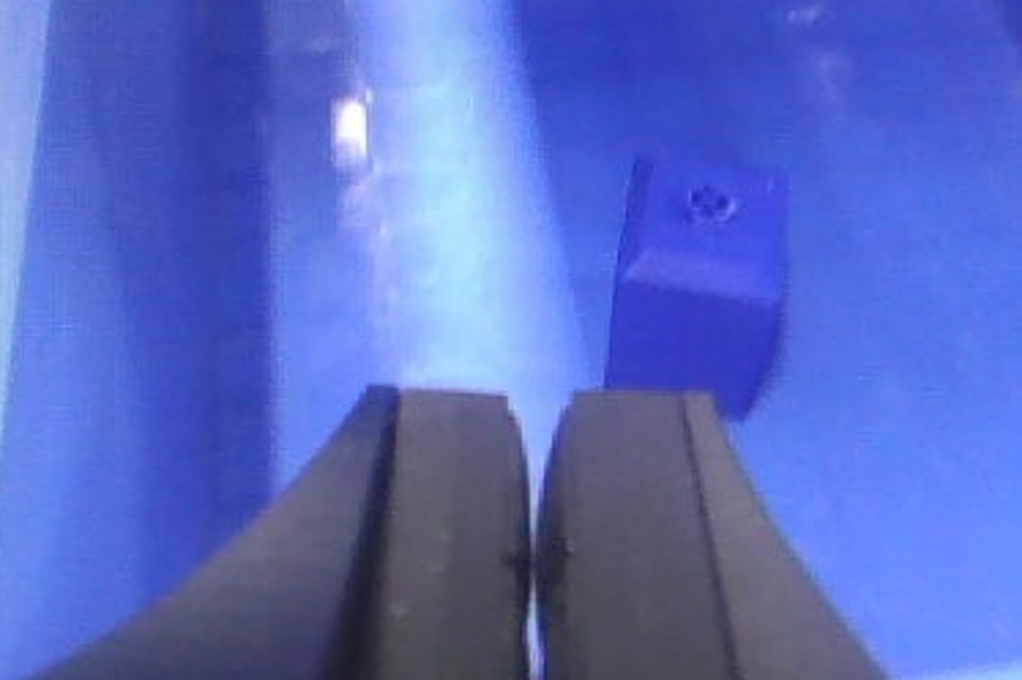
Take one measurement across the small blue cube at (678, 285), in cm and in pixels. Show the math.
Physical span ≈ 4.5 cm
Endpoints: (615, 278), (786, 297)
Span in the image = √((786 - 615)² + (297 - 278)²) = 172 px
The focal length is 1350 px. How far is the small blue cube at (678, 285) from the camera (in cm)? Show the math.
Depth = focal length × physical span / span in the image = 1350 × 4.5 / 172 = 35.3 cm
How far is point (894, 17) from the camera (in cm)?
52.2
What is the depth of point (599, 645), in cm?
8.4
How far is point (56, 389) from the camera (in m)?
0.26
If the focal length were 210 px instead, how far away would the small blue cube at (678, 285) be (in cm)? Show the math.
Depth = focal length × physical span / span in the image = 210 × 4.5 / 172 = 5.5 cm
